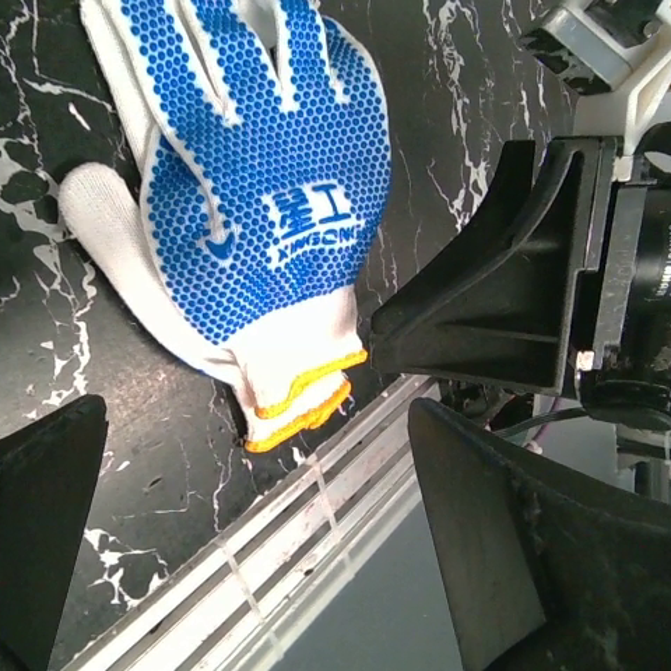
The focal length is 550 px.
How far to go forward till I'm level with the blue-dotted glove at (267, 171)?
Around 11.4 centimeters
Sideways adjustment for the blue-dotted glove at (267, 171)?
Right by 0.3 centimeters
